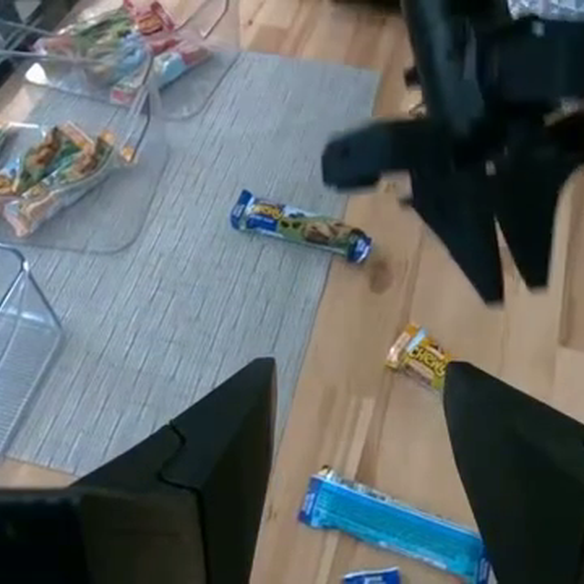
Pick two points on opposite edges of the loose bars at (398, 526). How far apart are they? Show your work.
Actual size ≈ 3.2 cm
Edge pixels: (390, 550), (407, 504)
Apparent size = sqrt((407 - 390)^2 + (550 - 504)^2) = 49 px
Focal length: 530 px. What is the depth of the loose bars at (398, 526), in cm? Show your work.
Distance from the camera = focal length * actual size / apparent size = 530 * 3.2 / 49 = 34.6 cm
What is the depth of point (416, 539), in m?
0.35
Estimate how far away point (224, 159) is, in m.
0.53
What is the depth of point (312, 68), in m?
0.60
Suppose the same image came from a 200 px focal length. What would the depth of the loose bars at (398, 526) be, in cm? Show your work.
Distance from the camera = focal length * actual size / apparent size = 200 * 3.2 / 49 = 13.1 cm
